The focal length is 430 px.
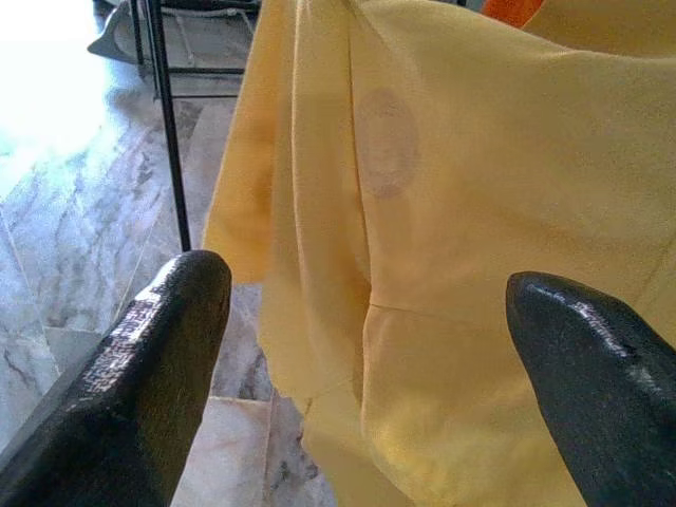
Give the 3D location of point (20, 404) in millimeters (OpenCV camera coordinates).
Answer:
(-522, 240, 687)

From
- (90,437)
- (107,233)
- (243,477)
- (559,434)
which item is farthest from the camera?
(107,233)

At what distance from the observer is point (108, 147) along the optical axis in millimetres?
1073

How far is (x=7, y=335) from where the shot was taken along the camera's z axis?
2.455ft

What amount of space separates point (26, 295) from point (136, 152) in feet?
1.46

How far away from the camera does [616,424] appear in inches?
2.50

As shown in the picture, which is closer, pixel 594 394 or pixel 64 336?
pixel 594 394

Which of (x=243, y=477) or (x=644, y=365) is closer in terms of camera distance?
(x=644, y=365)

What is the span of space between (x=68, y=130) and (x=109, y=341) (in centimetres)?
125.5

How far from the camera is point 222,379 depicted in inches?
30.85

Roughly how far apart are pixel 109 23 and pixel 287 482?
4.088 ft

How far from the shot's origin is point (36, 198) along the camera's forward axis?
3.059 ft

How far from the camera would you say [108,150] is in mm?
1065

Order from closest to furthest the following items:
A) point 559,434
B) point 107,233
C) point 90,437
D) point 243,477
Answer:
point 90,437 → point 559,434 → point 243,477 → point 107,233

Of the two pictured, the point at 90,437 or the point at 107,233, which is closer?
the point at 90,437

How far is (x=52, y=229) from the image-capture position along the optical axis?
89.5 centimetres

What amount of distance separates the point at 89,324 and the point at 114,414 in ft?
2.84

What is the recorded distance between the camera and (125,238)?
0.92m

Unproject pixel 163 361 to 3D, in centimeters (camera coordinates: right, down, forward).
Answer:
(-2.8, 1.6, 6.5)

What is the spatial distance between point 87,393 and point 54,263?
96.3cm

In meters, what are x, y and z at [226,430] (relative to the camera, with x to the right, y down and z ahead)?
(-0.201, 0.300, 0.731)

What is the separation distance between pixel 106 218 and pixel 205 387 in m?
1.00

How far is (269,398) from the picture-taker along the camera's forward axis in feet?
2.57
